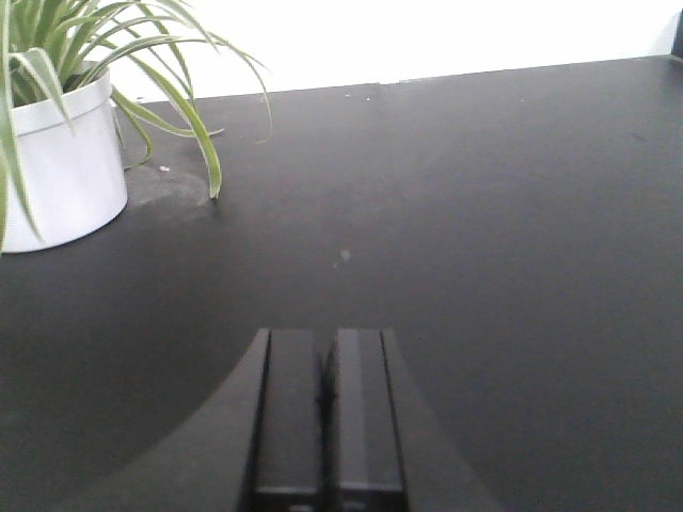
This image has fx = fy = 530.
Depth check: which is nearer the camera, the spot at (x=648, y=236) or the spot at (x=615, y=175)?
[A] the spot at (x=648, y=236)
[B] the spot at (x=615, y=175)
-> [A] the spot at (x=648, y=236)
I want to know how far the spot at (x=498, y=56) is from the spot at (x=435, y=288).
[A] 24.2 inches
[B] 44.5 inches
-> [A] 24.2 inches
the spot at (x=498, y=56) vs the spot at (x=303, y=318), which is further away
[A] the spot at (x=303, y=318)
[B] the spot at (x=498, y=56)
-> [B] the spot at (x=498, y=56)
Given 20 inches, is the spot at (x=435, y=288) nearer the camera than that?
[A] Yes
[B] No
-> [A] Yes
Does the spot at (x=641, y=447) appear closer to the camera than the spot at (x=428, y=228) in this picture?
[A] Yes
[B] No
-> [A] Yes
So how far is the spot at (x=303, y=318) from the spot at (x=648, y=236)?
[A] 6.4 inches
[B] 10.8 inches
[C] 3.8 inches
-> [B] 10.8 inches
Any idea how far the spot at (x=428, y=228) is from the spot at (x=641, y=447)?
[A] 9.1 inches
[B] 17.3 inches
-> [A] 9.1 inches
